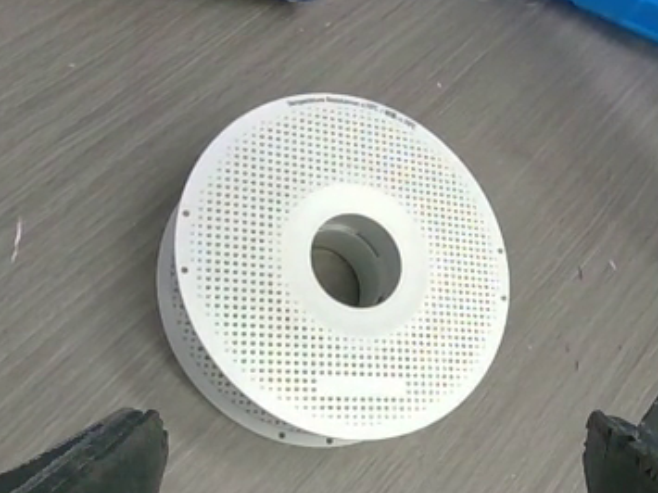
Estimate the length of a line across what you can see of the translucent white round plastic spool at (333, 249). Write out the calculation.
Physical size ≈ 19.8 cm
Endpoints: (333, 95), (333, 443)
Size in pixels = 443 − 95 = 348 px
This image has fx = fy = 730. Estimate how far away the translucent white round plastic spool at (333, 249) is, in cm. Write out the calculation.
Distance = focal length × physical size / size in pixels = 730 × 19.8 / 348 = 41.5 cm
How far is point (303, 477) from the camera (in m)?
0.44
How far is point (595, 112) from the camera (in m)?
0.60
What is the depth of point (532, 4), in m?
0.60
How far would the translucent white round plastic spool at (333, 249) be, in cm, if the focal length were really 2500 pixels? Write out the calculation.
Distance = focal length × physical size / size in pixels = 2500 × 19.8 / 348 = 142.2 cm
